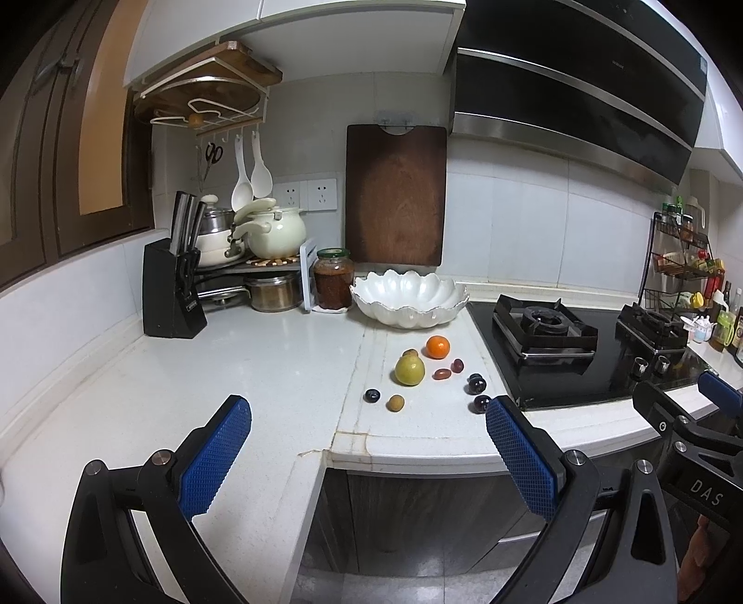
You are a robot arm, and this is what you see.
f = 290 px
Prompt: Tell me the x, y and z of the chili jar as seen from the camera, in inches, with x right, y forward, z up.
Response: -3.2, 26.9, 4.6

